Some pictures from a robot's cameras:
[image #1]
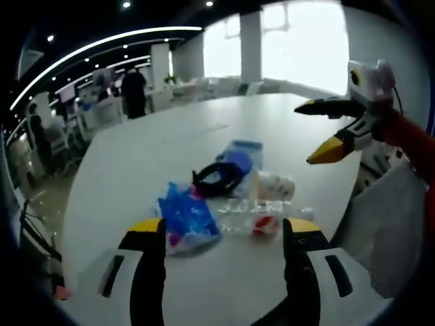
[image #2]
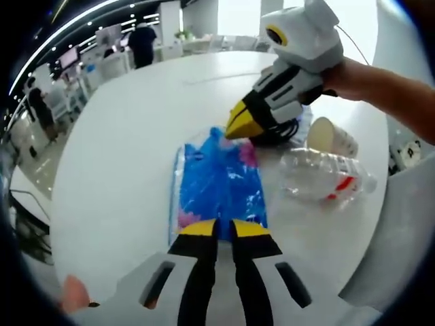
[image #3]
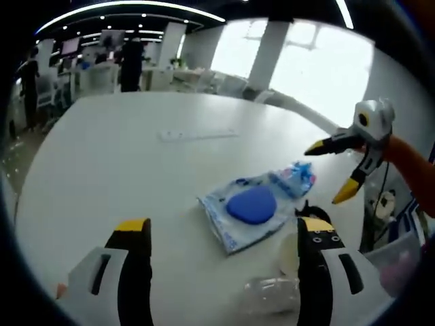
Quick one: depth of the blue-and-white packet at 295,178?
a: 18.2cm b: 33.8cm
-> b
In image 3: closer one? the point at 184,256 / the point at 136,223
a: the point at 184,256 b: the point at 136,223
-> b
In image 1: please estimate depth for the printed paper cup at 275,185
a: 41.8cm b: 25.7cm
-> b
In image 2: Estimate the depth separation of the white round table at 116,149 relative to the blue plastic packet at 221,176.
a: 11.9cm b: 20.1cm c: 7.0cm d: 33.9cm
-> c
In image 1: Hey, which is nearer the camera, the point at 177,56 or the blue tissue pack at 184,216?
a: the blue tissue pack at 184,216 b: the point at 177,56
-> a
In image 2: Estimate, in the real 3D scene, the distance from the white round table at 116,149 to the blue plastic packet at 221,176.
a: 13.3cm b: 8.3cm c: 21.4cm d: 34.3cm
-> c
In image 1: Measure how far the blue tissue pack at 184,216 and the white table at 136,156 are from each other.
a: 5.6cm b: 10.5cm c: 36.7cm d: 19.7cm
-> c
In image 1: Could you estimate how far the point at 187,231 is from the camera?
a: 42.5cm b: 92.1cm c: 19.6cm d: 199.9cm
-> c
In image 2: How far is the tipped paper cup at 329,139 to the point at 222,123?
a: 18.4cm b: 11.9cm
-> a
